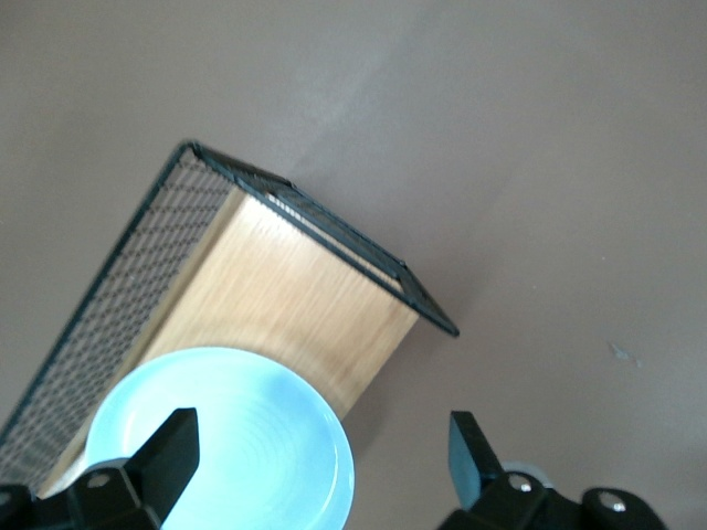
[request] need distance the spot at <297, 463> to the spot at <228, 27>
Answer in centimetres. Round it.
[reply] 40 cm
[request] Of the spot at <482, 233> and the spot at <204, 180>, which lies nearer to the camera?
[reply] the spot at <204, 180>
[request] What's the camera's distance to the spot at <503, 509> (centimetres)? Round it.
[reply] 10 cm
